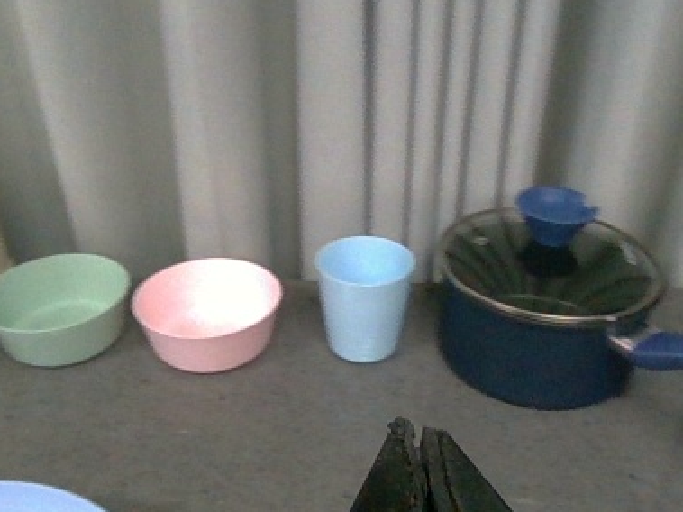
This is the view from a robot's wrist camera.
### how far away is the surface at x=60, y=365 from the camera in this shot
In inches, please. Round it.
23

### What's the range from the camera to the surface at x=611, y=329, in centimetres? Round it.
50

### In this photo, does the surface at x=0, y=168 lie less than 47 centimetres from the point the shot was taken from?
no

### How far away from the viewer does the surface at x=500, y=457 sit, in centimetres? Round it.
49

